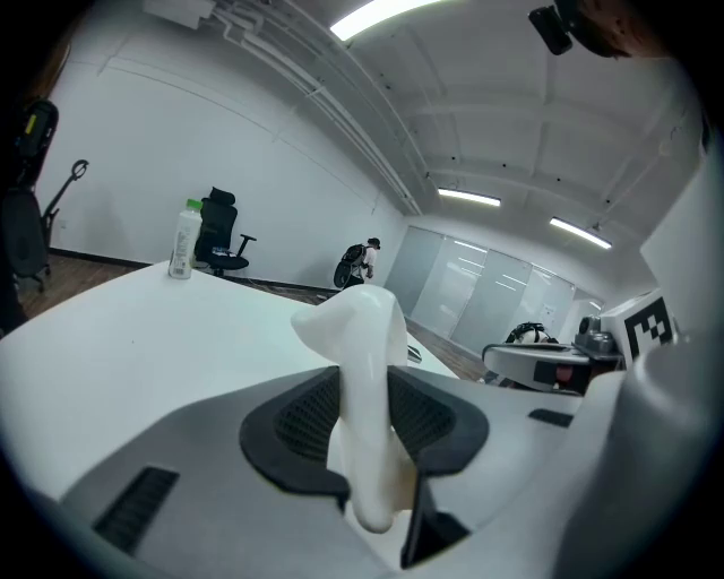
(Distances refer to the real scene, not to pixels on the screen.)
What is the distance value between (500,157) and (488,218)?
1536mm

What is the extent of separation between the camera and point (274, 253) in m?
2.49

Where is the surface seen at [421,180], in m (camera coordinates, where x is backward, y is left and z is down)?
(-3.576, -1.442, -2.526)

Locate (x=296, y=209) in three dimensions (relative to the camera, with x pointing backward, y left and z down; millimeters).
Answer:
(-2447, 1003, -1191)

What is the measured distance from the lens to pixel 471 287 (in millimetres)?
3550

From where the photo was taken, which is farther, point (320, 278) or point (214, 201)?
point (320, 278)

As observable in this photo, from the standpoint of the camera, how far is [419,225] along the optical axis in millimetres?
4451

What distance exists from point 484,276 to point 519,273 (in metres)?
0.81

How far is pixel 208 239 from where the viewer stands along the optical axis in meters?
1.49

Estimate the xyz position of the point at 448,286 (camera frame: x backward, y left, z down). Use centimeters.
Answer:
(-385.5, -211.3, 2.4)

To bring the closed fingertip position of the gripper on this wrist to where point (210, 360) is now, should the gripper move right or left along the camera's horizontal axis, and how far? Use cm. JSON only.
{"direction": "left", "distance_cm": 21.8}

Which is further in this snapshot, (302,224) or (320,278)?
(320,278)

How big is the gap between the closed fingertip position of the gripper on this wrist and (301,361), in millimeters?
216

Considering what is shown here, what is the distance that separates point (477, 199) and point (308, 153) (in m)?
3.04

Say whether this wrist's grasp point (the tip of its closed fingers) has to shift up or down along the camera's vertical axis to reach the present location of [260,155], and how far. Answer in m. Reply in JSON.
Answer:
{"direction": "up", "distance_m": 1.740}

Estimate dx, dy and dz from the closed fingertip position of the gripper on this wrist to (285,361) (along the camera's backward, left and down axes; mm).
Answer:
(-148, 134, 74)

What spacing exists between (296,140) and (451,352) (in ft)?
14.88

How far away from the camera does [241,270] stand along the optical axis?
86.40 inches

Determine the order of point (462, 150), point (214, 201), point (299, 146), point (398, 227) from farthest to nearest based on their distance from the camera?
point (398, 227)
point (462, 150)
point (299, 146)
point (214, 201)

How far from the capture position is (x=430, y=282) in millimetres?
4120

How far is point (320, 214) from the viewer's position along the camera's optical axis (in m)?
2.81

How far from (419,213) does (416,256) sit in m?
1.17

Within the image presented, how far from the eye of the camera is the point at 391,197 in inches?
159.54

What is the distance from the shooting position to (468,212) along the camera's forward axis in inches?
145.96

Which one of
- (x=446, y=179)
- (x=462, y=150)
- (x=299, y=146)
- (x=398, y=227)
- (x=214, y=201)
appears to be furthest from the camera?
(x=398, y=227)

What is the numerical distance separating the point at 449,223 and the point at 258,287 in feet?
14.71

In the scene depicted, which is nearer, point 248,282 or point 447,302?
point 248,282
